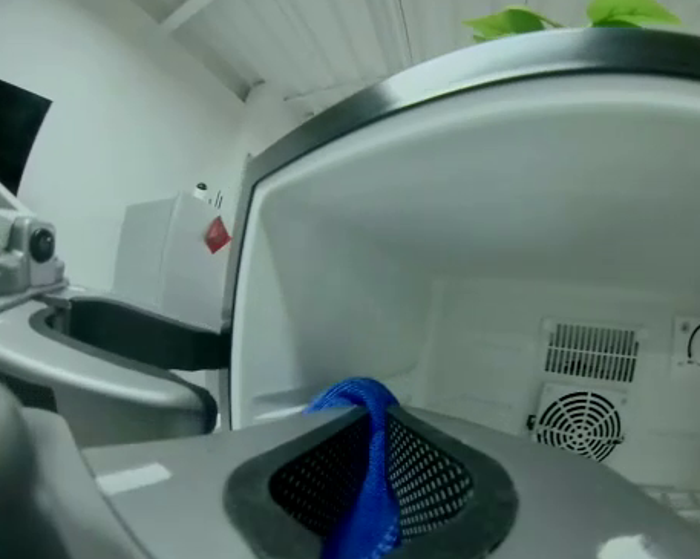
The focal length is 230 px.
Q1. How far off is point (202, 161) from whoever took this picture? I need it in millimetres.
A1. 1475 millimetres

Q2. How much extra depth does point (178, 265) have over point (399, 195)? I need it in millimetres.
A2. 885 millimetres

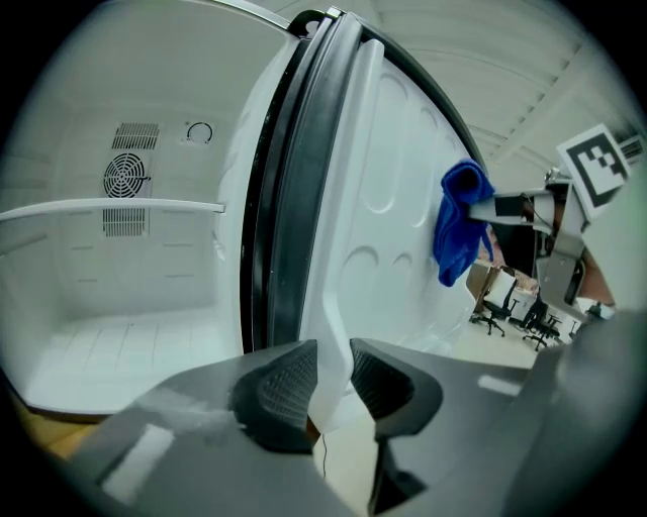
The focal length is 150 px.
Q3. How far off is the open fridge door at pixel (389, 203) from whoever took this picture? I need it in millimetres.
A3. 127 millimetres

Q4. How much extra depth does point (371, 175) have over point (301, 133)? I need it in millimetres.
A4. 40 millimetres

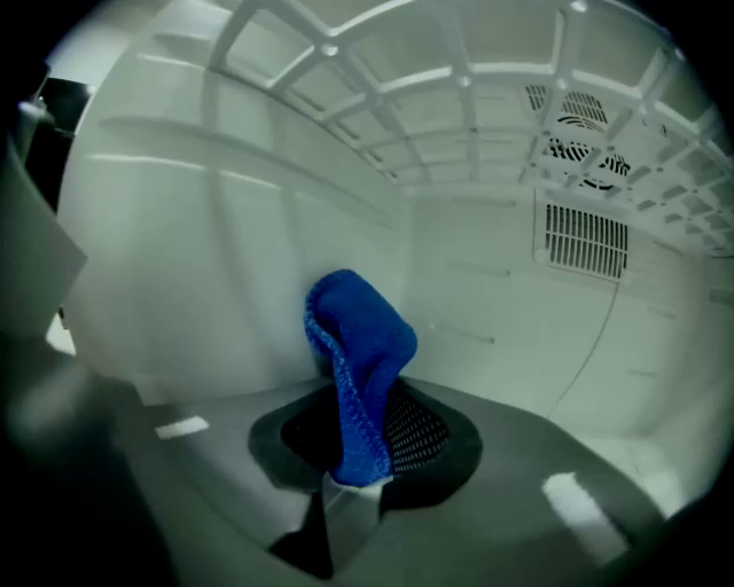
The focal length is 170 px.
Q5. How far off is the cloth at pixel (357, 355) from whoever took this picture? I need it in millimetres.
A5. 85 millimetres

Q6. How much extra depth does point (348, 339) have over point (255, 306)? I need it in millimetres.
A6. 24 millimetres

